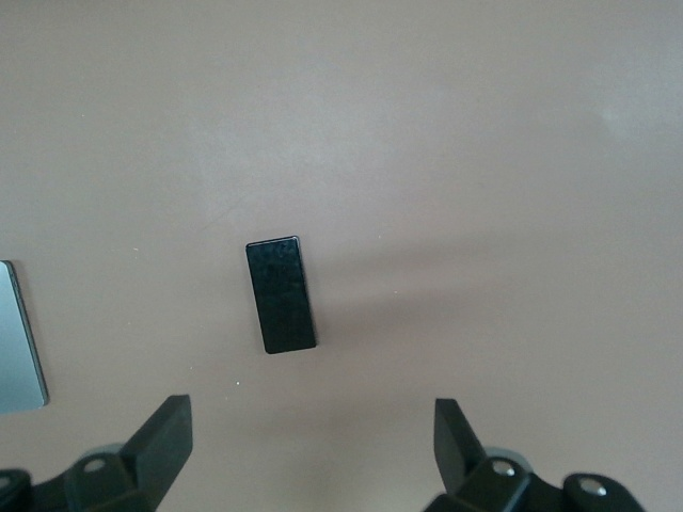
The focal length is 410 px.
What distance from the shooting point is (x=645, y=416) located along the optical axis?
61.7 cm

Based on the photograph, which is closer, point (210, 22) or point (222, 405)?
point (210, 22)

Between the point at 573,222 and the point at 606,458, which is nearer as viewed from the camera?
the point at 573,222

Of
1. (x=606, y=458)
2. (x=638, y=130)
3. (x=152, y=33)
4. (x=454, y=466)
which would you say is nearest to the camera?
(x=454, y=466)

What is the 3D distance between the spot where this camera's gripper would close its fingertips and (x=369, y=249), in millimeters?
411

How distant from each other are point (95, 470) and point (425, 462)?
1.968ft

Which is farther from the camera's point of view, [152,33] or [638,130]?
[638,130]

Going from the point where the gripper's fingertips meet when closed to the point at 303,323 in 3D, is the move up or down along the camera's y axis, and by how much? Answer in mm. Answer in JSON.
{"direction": "down", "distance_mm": 32}

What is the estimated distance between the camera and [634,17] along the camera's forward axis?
53.1 cm

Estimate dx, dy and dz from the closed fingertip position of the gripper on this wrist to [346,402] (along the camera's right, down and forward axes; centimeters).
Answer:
(1.4, 15.1, 43.5)

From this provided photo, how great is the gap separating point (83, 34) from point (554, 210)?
0.655m

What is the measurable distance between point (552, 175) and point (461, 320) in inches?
9.22

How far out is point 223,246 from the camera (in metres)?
0.559

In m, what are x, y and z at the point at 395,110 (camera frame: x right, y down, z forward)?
(0.067, -0.193, 0.539)

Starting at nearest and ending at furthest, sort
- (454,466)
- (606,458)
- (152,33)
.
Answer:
(454,466) → (152,33) → (606,458)

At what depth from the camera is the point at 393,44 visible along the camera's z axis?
20.74 inches

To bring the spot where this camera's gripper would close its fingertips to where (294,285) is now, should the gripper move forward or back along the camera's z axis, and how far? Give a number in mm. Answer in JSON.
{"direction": "forward", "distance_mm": 402}

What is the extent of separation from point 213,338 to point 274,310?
0.315 ft

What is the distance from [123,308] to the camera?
567mm

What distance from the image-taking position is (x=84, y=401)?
585 millimetres

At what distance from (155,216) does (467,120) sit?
0.435m

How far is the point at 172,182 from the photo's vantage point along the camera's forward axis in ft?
1.784

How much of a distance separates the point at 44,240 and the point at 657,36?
2.804ft

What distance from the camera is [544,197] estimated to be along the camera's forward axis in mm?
563

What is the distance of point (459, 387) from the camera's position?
1.970ft

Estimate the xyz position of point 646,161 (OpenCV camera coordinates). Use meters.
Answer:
(0.413, -0.132, 0.559)

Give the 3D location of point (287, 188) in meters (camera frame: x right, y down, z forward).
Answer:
(-0.075, -0.092, 0.550)
